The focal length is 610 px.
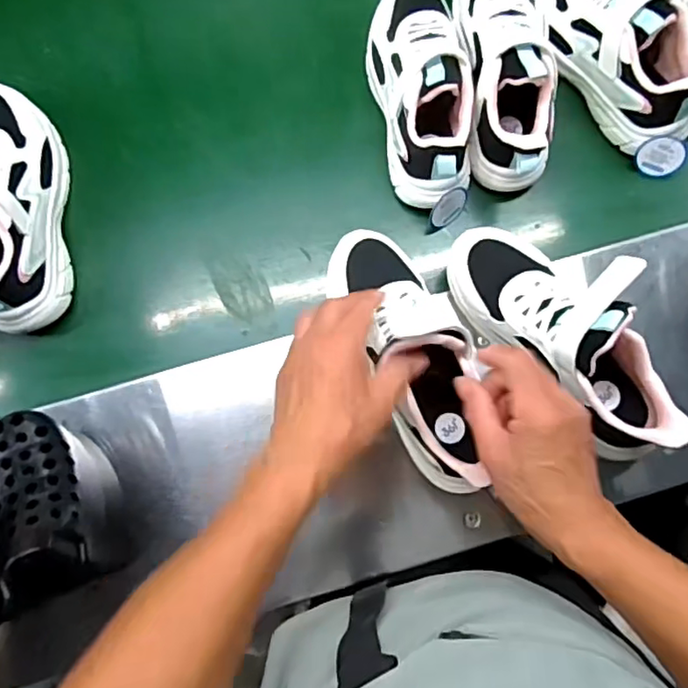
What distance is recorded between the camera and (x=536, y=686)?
300 mm

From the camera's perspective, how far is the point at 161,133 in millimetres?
625

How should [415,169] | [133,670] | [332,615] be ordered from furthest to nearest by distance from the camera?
1. [415,169]
2. [332,615]
3. [133,670]

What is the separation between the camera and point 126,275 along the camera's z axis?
2.052 ft

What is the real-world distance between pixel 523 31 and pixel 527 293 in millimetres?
244

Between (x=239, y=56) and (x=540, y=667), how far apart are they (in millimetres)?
611

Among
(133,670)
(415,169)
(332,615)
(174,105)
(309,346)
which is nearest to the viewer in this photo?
(133,670)

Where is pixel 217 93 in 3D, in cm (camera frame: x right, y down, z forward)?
(-13.4, -26.6, 63.4)

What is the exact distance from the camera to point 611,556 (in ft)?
1.245

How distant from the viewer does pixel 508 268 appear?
542mm

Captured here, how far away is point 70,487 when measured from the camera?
45.5cm

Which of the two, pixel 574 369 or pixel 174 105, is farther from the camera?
pixel 174 105

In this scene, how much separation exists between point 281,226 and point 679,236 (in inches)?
15.87

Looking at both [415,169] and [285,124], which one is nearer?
[415,169]

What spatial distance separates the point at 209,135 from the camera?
24.79 inches

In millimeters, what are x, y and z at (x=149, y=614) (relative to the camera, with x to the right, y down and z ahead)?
(-101, 140, 333)

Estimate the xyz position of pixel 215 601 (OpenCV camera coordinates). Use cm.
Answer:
(-6.8, 13.7, 34.0)

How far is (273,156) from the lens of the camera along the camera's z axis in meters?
0.631

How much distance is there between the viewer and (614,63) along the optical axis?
559 millimetres

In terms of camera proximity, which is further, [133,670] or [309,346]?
[309,346]

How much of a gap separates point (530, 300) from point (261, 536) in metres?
0.299

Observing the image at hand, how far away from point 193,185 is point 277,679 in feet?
1.485

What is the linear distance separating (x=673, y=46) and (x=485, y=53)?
19.8 centimetres
